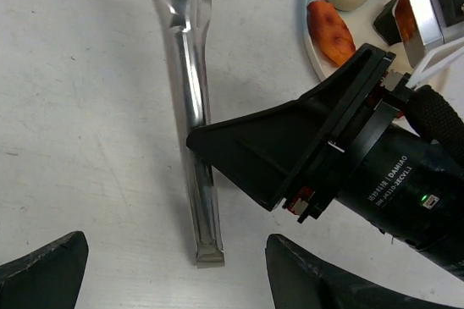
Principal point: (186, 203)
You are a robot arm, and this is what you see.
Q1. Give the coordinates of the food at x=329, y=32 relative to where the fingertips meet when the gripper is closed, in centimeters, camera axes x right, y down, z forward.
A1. (14.8, -18.7, 17.9)

